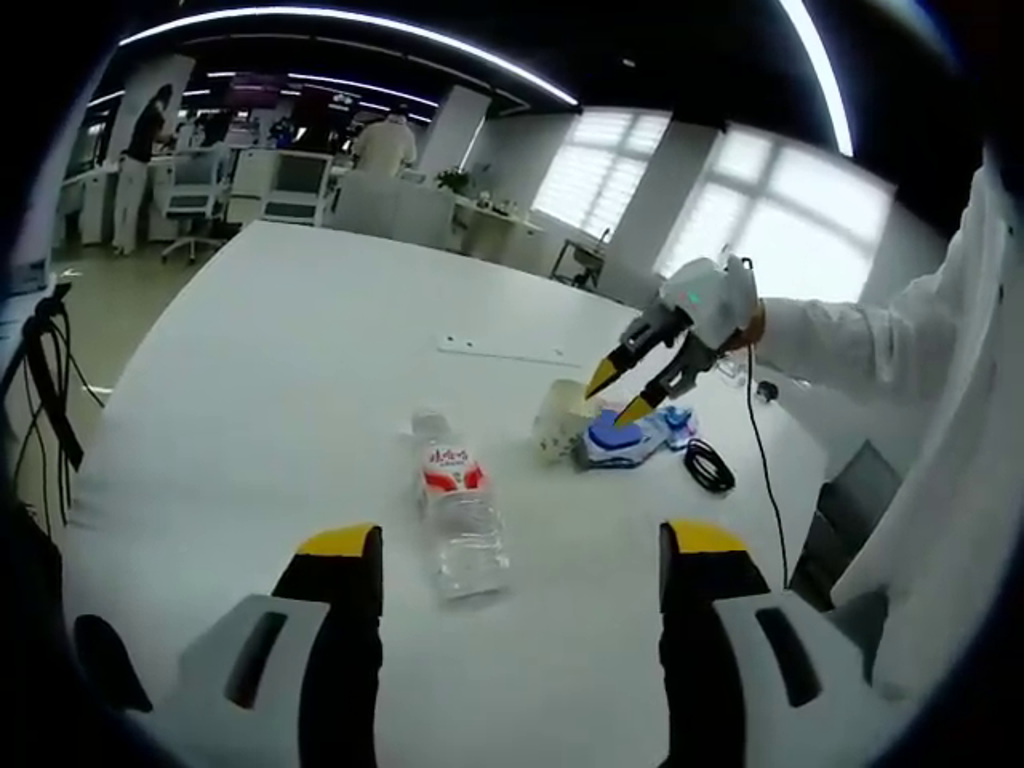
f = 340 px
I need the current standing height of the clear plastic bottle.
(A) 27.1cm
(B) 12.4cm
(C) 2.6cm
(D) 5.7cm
D

